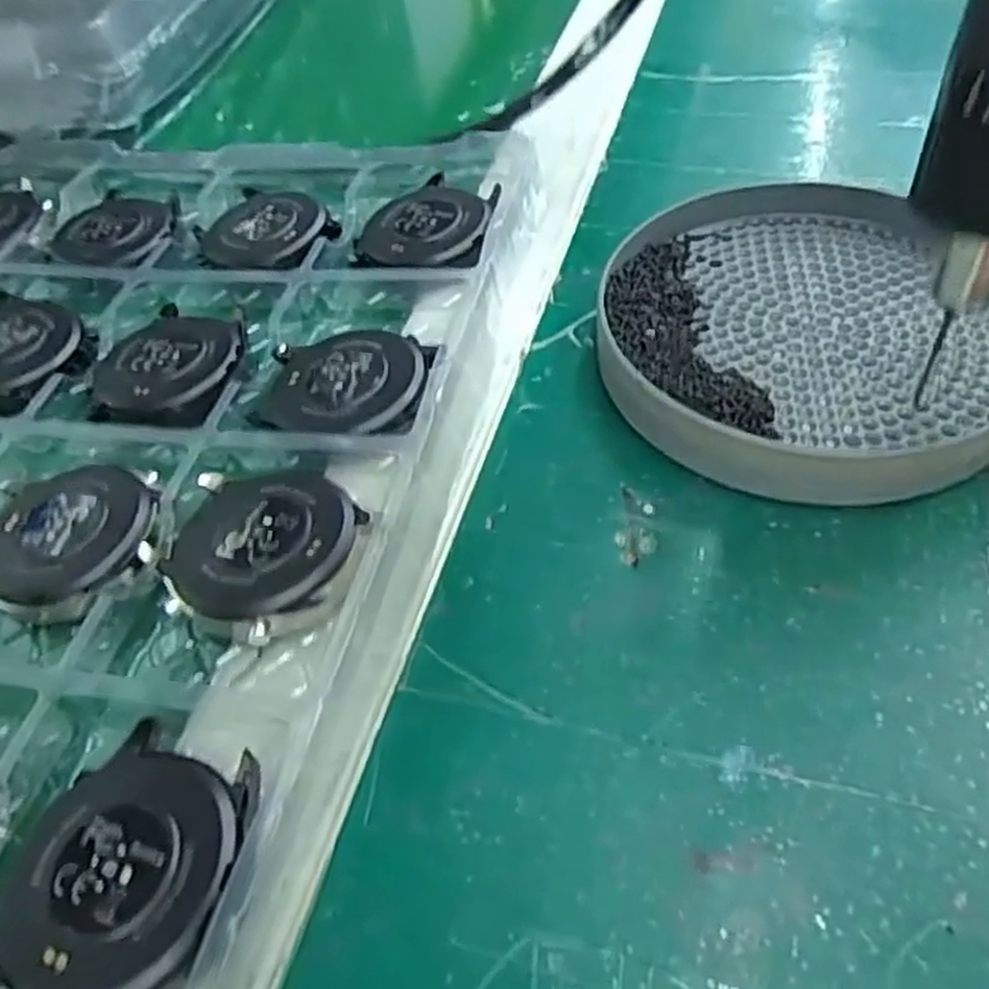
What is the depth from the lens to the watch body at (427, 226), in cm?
27.8
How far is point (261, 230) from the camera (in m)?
0.286
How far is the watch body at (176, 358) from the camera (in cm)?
25.3
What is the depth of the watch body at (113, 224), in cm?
30.4
